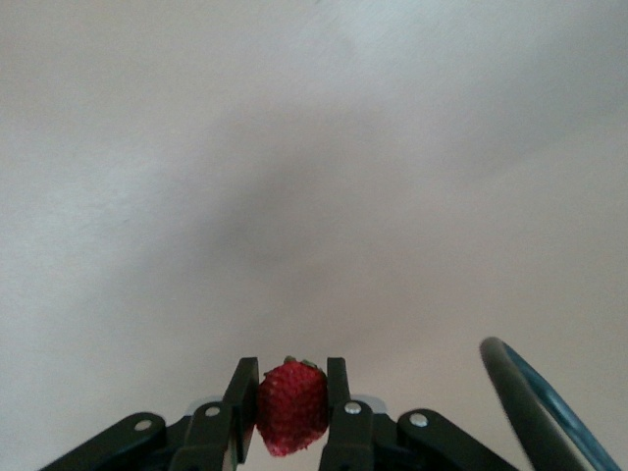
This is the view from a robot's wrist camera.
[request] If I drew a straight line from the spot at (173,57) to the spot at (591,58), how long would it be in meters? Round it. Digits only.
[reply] 0.31
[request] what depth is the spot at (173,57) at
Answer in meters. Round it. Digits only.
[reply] 0.29
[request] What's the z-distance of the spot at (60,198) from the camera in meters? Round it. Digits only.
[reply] 0.34
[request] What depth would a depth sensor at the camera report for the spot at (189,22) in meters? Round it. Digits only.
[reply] 0.28
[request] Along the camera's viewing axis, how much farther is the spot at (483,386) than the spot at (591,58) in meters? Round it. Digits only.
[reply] 0.12
